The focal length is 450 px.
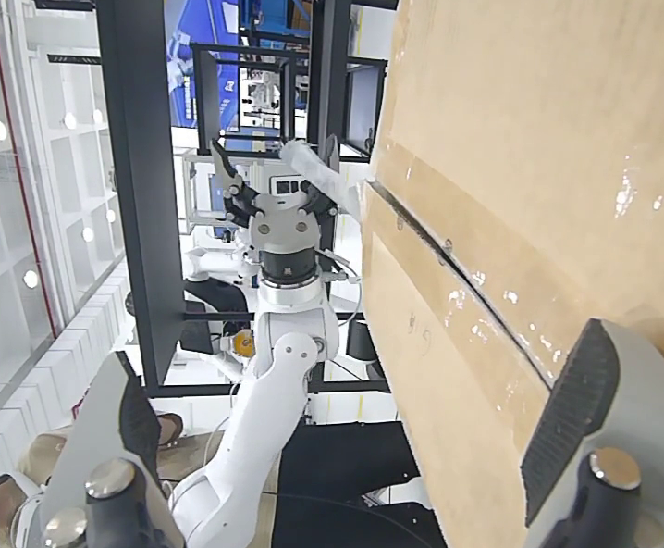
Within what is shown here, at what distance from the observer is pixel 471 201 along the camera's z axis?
0.560 ft

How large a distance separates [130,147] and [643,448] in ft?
2.528

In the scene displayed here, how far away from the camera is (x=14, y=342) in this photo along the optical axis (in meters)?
5.051

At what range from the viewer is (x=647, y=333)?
0.285ft

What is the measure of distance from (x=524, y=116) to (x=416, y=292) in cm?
11.2

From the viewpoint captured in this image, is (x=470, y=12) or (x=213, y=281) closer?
(x=470, y=12)

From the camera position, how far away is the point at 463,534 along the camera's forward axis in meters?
0.173

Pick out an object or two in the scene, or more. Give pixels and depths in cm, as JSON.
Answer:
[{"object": "box", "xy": [627, 94], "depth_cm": 9.5}, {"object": "tape strip", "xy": [325, 169], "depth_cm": 46.9}]

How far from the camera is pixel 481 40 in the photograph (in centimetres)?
16.4

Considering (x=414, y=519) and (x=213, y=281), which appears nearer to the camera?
(x=414, y=519)

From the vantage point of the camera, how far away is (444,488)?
195 millimetres

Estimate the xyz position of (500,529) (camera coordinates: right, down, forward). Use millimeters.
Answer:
(58, 91, 146)

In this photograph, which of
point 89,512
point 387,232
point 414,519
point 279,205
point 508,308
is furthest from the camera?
point 414,519

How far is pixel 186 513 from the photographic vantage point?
53.4 centimetres

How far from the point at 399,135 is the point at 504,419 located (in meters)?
0.172

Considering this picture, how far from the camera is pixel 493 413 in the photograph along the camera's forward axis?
152 mm

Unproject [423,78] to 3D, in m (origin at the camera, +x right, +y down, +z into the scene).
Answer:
(0.044, -0.095, 0.223)

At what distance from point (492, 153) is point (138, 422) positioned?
13.5 cm
